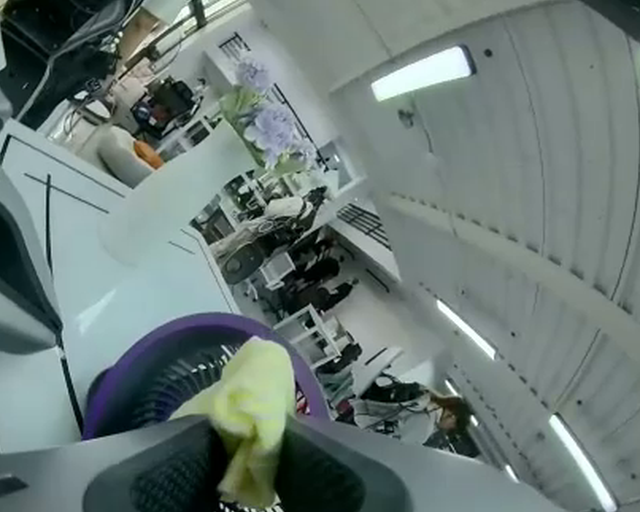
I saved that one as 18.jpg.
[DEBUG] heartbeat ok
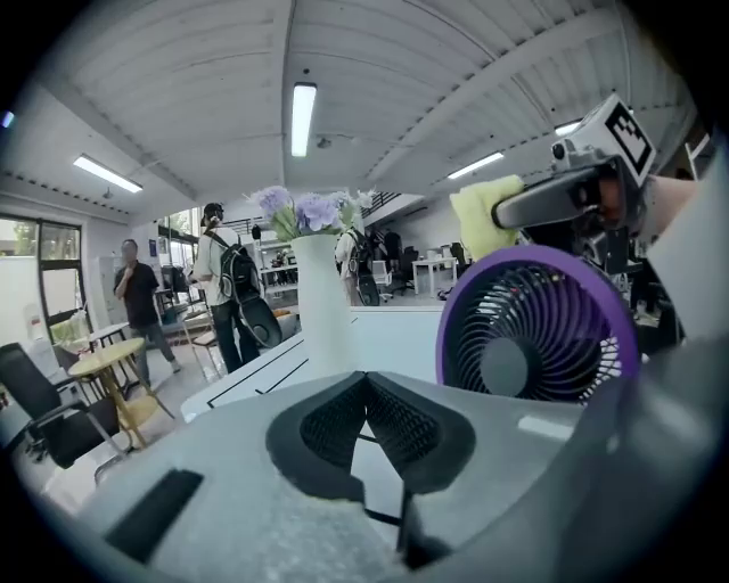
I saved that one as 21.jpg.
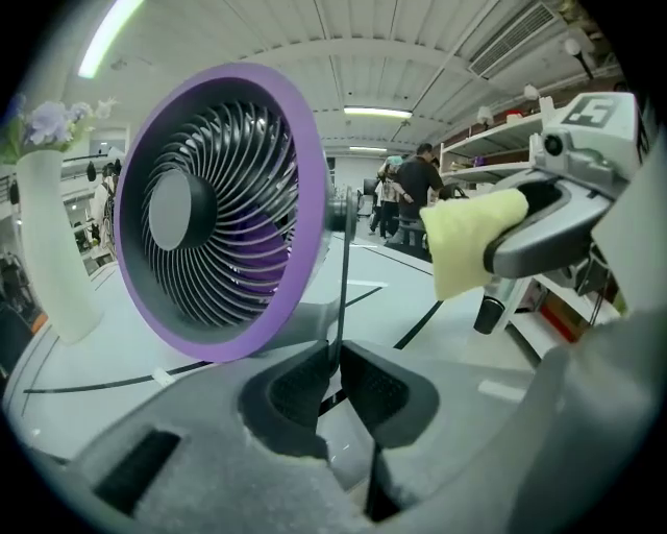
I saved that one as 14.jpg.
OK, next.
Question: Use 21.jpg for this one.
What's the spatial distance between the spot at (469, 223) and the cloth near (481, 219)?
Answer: 0.01 metres.

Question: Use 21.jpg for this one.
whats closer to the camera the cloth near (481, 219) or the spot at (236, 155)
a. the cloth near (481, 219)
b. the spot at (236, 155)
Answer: a

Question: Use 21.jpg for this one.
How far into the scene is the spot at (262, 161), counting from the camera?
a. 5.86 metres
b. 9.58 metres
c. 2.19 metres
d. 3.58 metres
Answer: c

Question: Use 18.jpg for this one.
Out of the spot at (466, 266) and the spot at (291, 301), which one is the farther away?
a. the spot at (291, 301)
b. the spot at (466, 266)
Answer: a

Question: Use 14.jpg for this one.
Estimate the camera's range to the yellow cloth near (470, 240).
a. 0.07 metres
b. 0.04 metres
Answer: a

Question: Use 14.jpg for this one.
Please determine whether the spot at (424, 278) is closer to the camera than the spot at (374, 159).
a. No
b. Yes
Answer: b

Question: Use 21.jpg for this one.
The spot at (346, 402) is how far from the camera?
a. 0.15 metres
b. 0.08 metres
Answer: b

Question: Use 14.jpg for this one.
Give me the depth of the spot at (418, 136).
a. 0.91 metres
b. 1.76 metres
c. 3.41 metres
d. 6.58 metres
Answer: c

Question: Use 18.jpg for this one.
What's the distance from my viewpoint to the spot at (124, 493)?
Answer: 0.03 metres.

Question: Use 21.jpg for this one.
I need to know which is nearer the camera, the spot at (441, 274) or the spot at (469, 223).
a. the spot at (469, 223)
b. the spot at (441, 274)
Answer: a

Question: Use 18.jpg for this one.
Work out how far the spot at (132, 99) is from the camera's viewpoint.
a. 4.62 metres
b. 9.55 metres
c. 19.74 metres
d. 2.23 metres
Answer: d

